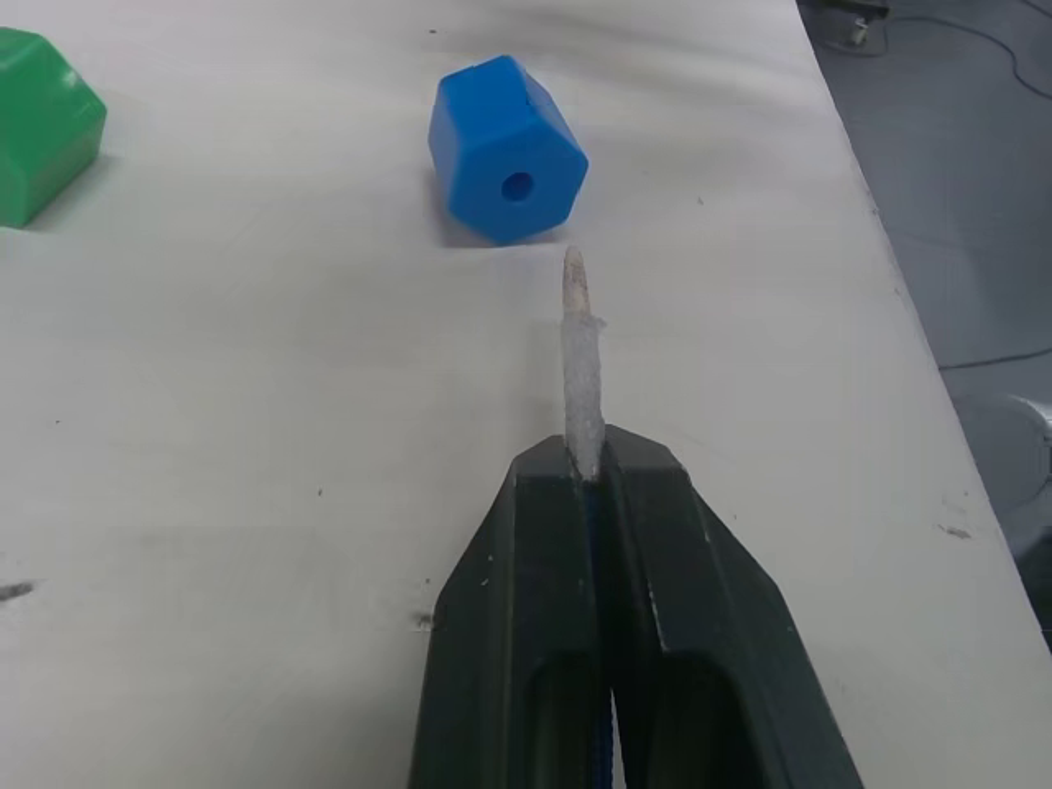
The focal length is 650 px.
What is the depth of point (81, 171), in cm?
15.0
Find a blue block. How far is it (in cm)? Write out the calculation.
Position in the image: (508, 147)
Opposite edges: (470, 66), (535, 234)
Apparent size = sqrt((535 - 470)**2 + (234 - 66)**2) = 180 px
Real size ~ 4.0 cm
Depth = focal length * real size / apparent size = 650 * 4.0 / 180 = 14.4 cm
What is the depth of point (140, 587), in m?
0.095
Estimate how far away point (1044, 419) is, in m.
0.302
